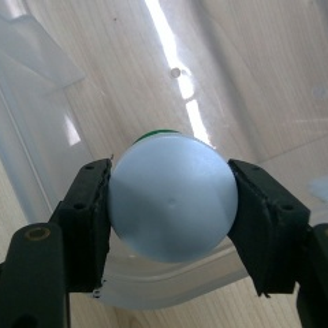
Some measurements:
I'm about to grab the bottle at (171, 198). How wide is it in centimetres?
3.8 cm
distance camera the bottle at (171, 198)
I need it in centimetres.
8.7 cm
